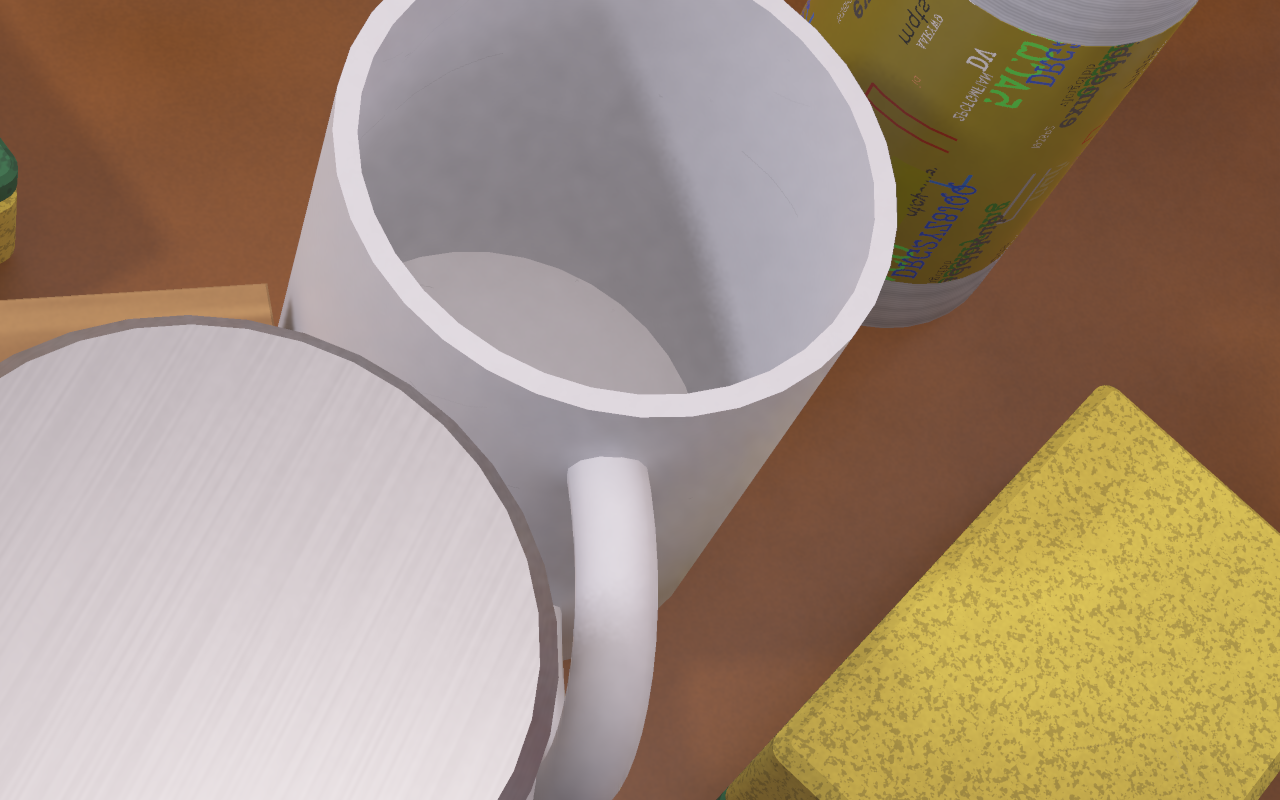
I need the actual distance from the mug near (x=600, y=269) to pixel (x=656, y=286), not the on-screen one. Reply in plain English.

From the mug near (x=600, y=269) to pixel (x=656, y=286) it is 1.1 cm.

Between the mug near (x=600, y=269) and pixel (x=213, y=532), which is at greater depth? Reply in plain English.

When the mug near (x=600, y=269) and pixel (x=213, y=532) are compared by camera distance, the farther is the mug near (x=600, y=269).

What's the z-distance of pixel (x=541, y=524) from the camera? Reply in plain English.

The distance from the camera to pixel (x=541, y=524) comes out to 29.1 cm.

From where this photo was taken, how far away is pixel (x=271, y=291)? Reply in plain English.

Along the camera's viewing axis, pixel (x=271, y=291) is 35.4 cm out.

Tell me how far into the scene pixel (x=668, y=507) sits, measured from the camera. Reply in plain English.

Seen from the camera, pixel (x=668, y=507) lies at a depth of 29.2 cm.

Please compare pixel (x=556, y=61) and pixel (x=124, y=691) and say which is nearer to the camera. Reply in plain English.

Between pixel (x=556, y=61) and pixel (x=124, y=691), the lens is nearest to pixel (x=124, y=691).

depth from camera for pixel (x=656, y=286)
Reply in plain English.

Pixel (x=656, y=286) appears at a camera distance of 35.5 cm.

